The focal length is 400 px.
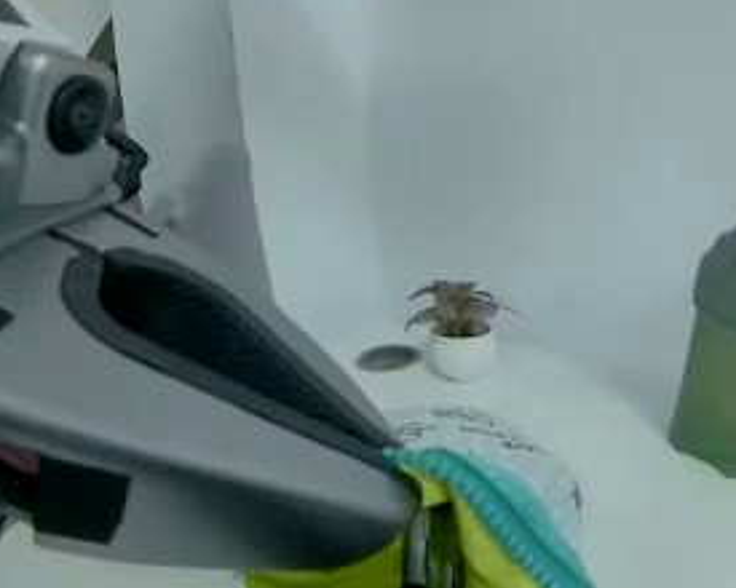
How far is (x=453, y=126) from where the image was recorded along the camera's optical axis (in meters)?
0.51

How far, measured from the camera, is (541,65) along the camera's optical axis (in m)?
0.42

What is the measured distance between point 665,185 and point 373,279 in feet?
1.30

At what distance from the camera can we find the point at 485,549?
0.08 metres

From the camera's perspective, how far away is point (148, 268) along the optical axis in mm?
92

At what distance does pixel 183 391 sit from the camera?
0.07m

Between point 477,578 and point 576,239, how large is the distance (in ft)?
1.40

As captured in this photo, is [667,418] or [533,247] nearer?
[667,418]

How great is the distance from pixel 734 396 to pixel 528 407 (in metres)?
0.15

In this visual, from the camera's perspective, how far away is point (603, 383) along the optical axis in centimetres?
31.1

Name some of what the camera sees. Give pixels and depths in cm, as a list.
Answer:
- teal zipper (547, 551): 7.6 cm

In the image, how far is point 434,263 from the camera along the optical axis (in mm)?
571

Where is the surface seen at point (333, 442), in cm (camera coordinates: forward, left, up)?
(7.8, 0.8, -2.9)

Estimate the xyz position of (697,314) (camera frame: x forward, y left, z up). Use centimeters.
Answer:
(20.0, -19.4, 0.1)

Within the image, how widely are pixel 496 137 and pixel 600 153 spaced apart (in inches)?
4.81

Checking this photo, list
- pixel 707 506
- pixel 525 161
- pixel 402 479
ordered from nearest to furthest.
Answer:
pixel 402 479
pixel 707 506
pixel 525 161

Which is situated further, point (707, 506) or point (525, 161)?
point (525, 161)

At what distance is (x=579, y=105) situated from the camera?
39.9 centimetres
